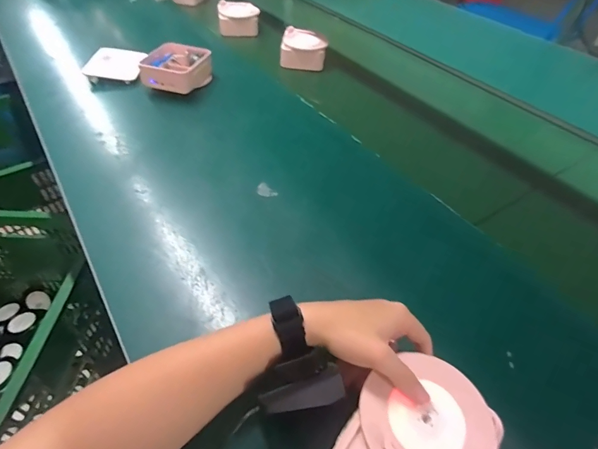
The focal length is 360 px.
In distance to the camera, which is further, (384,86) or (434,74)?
(434,74)

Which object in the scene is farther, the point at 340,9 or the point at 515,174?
the point at 340,9

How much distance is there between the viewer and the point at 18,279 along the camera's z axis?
1.141 meters

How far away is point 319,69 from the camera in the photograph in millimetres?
829

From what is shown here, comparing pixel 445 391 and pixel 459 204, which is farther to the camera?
pixel 459 204

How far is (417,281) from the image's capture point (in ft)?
2.968

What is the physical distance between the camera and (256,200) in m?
0.825

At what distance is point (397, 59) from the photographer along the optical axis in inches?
48.19

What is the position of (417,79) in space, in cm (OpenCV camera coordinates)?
(40.2, -49.0, 122.6)

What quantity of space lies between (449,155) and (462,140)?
0.047 metres

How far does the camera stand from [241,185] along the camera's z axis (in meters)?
0.808

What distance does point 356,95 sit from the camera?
35.66 inches

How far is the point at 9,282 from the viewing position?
113.2 cm

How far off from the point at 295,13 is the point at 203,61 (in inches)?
29.10

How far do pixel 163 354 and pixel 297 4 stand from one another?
1.320 meters

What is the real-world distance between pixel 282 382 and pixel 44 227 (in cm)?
97.2

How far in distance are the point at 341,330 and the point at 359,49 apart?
3.909ft

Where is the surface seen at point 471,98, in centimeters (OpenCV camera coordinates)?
(55.7, -40.7, 116.5)

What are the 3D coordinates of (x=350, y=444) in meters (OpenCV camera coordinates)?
(0.039, 0.166, 0.272)

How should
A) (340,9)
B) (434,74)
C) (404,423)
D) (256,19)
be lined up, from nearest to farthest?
(404,423) < (256,19) < (434,74) < (340,9)

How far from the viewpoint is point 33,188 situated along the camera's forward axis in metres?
1.103

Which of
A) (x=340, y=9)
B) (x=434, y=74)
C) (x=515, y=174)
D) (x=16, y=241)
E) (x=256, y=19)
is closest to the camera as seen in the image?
(x=515, y=174)

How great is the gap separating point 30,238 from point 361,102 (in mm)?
1023
